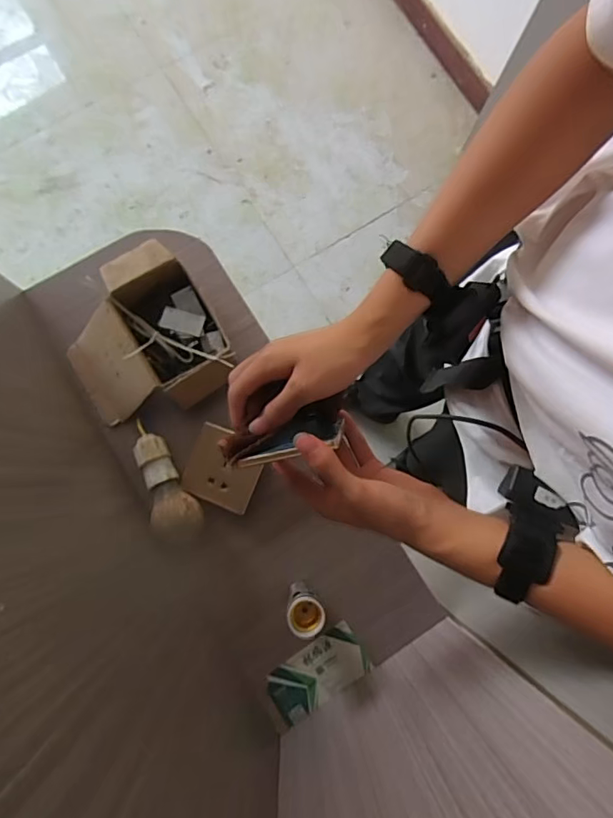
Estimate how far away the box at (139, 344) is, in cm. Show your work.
Opposite edges: (109, 260), (192, 406)
Actual size ~ 20.8 cm
Size in the image = sqrt((192 - 109)**2 + (406 - 260)**2) = 168 px
Focal length ~ 490 px
Distance from the camera = focal length * actual size / size in the image = 490 * 20.8 / 168 = 60.7 cm
